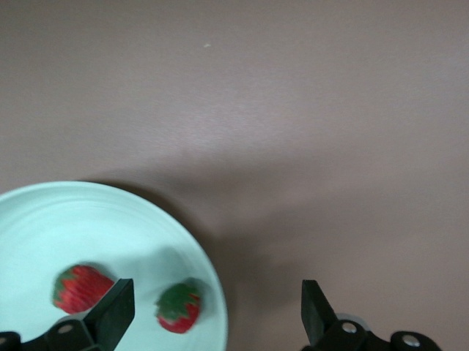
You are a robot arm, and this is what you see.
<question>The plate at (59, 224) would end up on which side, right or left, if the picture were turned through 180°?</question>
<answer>right</answer>
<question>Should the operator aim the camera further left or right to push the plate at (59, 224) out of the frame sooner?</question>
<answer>right</answer>
